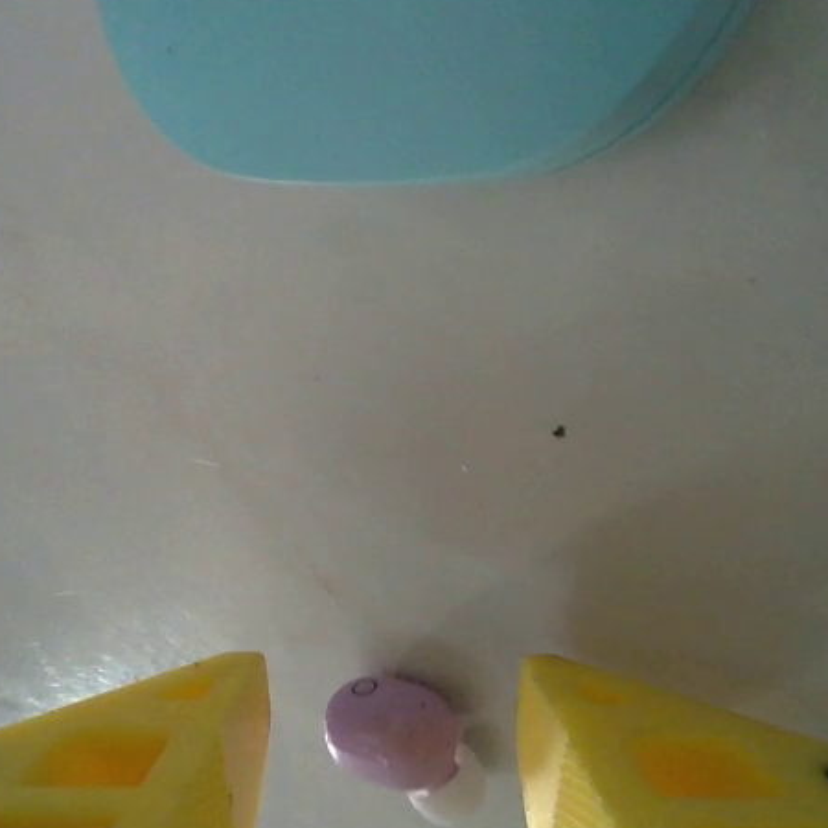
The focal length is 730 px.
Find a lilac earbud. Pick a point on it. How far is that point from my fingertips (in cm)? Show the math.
Where the fingertips would meet: pixel (393, 687), depth ≈ 9.4 cm
Lilac earbud: pixel (392, 731), depth ≈ 10.7 cm
Ahead = object depth − fingertip depth = 10.7 − 9.4 = 1.3 cm
Right of the fingertips ≈ 0.0 cm
Down from the fingertips ≈ 1.1 cm
Total distance = √(ahead² + right² + down²) = √(1.3² + 0.0² + 1.1²) = 1.7 cm
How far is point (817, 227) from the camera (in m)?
0.07
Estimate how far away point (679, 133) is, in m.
0.07
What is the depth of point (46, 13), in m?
0.11
